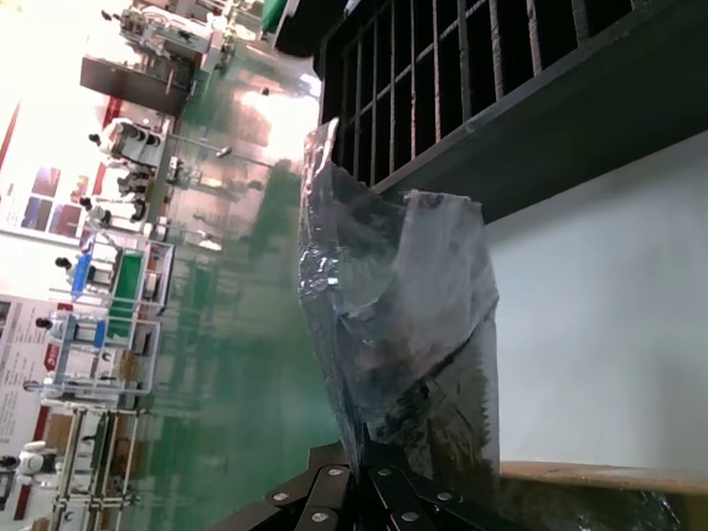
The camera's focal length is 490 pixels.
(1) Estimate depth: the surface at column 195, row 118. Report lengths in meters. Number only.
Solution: 6.87
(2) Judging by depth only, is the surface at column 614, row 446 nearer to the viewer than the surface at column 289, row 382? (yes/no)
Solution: yes
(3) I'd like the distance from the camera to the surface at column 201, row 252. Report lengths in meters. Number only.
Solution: 5.35
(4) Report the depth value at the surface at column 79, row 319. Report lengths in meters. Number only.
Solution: 5.81
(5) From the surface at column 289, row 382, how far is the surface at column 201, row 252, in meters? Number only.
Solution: 2.95
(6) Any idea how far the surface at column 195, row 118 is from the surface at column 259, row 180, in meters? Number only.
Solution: 3.53
